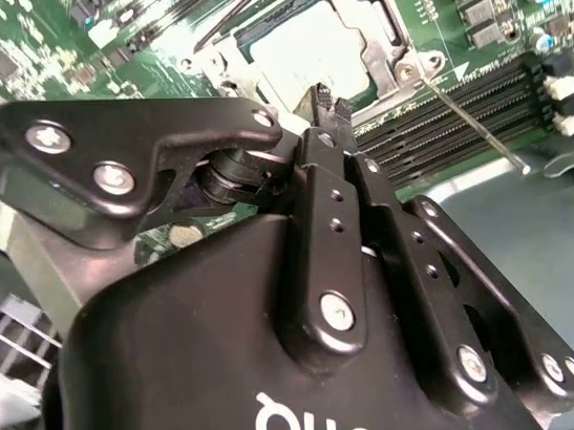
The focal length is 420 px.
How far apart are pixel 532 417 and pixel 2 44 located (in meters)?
0.23

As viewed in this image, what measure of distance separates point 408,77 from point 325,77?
0.118 feet

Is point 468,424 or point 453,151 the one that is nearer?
point 468,424

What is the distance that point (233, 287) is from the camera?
2.85 inches

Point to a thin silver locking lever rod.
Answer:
(471, 124)

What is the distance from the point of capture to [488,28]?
6.40 inches

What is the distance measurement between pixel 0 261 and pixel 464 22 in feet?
0.58

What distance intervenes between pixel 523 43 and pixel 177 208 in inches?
6.32

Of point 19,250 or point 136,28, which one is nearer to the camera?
point 19,250

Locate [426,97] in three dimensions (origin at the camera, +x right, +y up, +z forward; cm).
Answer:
(6.4, 5.4, 18.9)

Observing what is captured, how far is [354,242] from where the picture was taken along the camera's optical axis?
89 millimetres

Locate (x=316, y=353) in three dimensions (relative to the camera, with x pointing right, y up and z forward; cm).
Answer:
(0.5, -2.1, 6.5)

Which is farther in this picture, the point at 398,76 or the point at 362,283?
the point at 398,76

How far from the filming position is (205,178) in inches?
4.51

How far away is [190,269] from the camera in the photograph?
7.1 centimetres

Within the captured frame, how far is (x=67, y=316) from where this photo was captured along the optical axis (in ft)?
0.22

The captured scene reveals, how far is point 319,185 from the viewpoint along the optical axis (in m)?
0.10

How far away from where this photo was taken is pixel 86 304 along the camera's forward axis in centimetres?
6.3
